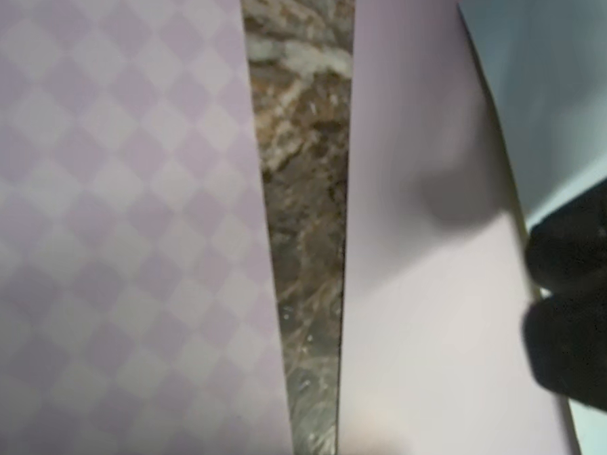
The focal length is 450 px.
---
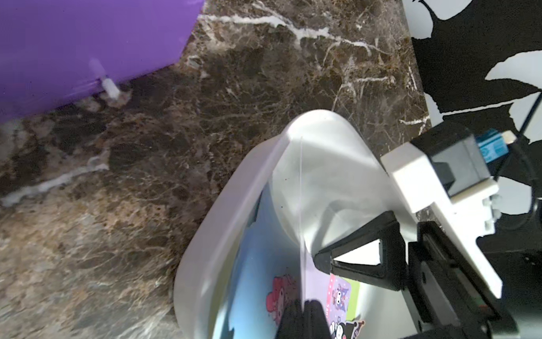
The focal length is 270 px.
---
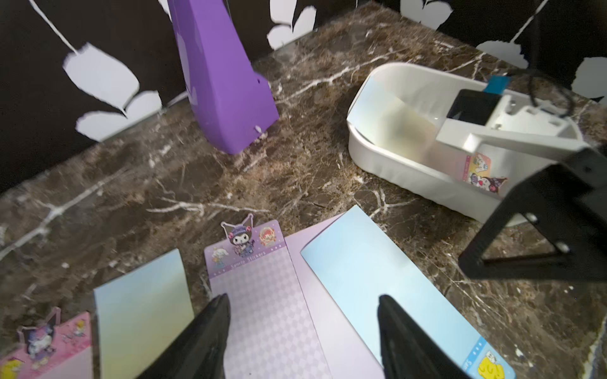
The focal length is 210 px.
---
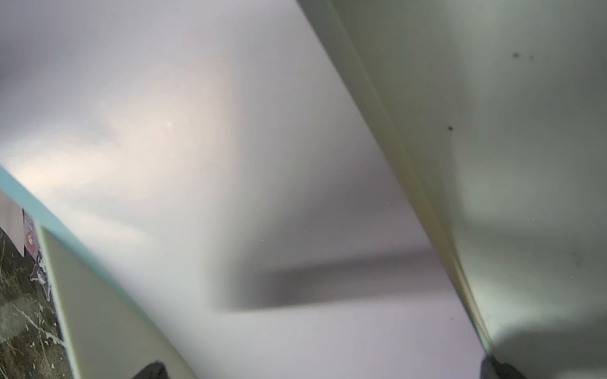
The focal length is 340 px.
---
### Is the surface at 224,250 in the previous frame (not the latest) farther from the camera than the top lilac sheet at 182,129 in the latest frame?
yep

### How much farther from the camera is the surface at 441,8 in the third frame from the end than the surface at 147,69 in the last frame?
14.1 in

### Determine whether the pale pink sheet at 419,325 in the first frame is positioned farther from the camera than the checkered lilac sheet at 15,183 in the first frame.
yep

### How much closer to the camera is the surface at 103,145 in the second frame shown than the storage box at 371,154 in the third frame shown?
4.4 in

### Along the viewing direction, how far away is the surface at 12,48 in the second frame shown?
approximately 3.5 in

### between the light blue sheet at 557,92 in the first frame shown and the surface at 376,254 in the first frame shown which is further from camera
the light blue sheet at 557,92 in the first frame shown

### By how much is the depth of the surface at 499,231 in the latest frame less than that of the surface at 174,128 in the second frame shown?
3.5 in

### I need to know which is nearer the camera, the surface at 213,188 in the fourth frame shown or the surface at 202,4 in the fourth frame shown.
the surface at 202,4 in the fourth frame shown

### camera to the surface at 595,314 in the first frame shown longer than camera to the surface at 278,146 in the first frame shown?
nope

